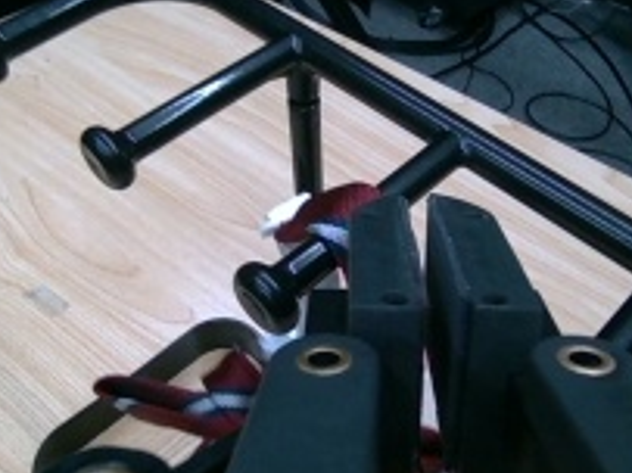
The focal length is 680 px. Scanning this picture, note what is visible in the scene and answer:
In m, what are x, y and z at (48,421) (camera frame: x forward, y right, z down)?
(0.290, -0.111, 0.077)

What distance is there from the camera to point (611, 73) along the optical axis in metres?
1.544

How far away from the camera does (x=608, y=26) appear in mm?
1664

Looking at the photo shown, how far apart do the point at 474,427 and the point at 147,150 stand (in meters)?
0.080

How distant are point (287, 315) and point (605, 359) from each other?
4.0 centimetres

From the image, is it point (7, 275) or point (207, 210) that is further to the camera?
point (207, 210)

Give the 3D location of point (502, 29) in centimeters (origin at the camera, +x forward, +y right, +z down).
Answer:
(164.6, 46.6, -51.5)

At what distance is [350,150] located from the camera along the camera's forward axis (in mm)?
404

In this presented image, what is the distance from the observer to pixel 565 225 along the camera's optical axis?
114mm

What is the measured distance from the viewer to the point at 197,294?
333 millimetres

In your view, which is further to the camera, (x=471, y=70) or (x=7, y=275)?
(x=471, y=70)

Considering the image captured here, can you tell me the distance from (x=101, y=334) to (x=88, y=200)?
89mm

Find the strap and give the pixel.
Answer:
[325,219]

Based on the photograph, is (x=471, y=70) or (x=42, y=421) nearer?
(x=42, y=421)

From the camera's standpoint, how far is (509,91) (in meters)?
1.493

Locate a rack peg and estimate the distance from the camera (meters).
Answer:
(303,269), 0.092 meters

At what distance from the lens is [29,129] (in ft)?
1.355

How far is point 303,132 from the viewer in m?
0.163
